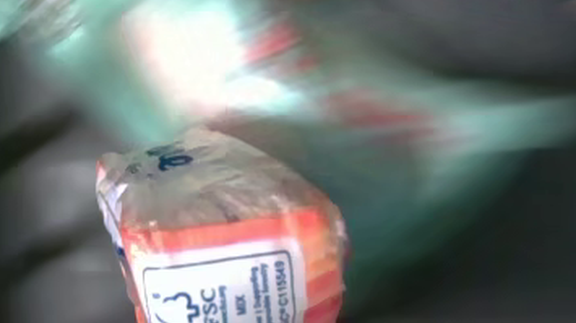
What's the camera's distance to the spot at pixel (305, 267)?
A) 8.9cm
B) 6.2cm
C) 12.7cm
B
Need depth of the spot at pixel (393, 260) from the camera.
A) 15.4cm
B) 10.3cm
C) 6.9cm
A
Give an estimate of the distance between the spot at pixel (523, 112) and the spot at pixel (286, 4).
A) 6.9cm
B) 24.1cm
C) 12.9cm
A
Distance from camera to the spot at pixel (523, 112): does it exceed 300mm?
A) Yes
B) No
B
